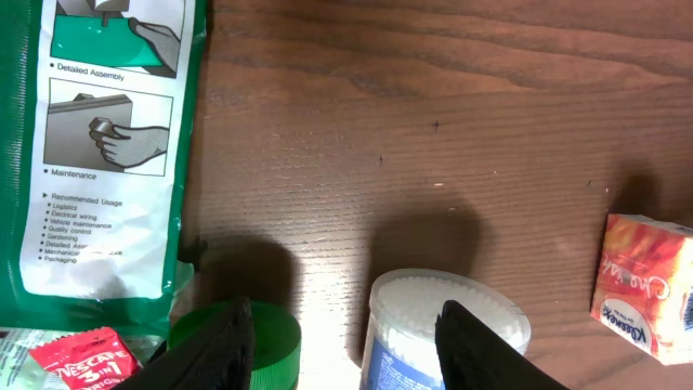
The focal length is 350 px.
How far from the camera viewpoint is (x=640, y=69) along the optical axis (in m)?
0.210

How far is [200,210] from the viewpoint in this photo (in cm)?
19.8

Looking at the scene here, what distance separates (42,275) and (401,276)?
0.584 feet

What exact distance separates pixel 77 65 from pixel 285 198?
11.4cm

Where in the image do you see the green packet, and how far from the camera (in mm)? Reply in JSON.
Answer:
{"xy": [108, 129], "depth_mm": 162}

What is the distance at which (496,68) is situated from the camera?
0.201 metres

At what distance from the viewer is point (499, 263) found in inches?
8.90

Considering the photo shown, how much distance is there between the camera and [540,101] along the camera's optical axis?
207 millimetres

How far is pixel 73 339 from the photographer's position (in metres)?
0.156

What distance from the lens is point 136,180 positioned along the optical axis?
16.6 cm

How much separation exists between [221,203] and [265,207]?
25 mm

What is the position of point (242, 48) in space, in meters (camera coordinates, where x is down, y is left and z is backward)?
(-0.077, 0.056, -0.184)

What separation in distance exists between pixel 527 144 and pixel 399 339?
13.9 cm

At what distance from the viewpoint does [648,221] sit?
0.204 meters

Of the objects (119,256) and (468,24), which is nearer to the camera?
(119,256)

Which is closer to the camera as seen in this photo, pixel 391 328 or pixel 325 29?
pixel 391 328

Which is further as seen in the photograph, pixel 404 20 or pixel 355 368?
pixel 355 368

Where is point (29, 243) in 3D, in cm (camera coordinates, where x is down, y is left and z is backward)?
(2.2, 14.6, -15.9)
